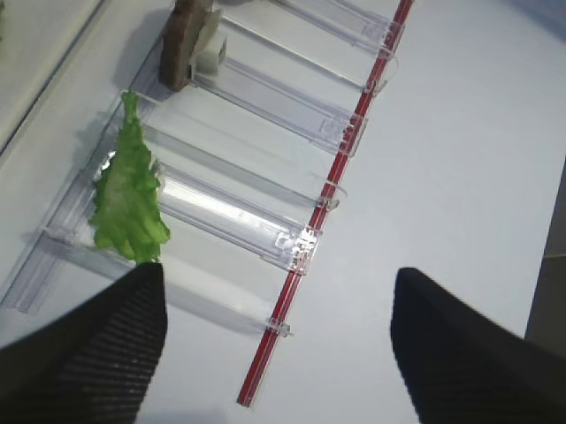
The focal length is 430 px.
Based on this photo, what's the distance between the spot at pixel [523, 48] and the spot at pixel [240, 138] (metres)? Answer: 0.305 metres
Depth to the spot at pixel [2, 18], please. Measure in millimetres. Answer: 335 millimetres
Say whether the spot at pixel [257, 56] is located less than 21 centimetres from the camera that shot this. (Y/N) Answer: N
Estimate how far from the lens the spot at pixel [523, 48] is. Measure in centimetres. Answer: 43.7 centimetres
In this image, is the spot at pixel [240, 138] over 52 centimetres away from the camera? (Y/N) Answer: N
